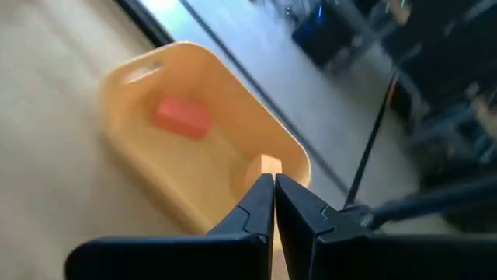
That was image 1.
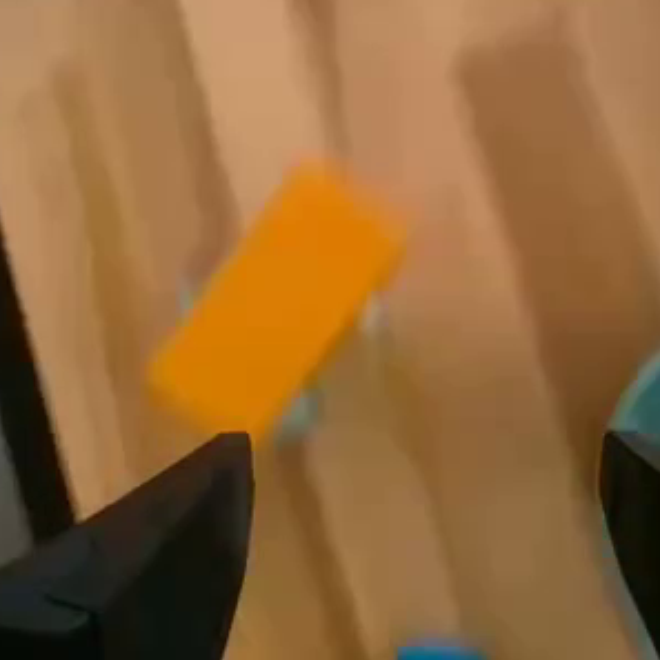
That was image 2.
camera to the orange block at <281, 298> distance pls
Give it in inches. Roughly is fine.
The orange block at <281, 298> appears at a camera distance of 6 in.
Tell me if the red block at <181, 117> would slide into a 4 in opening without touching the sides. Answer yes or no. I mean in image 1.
Yes
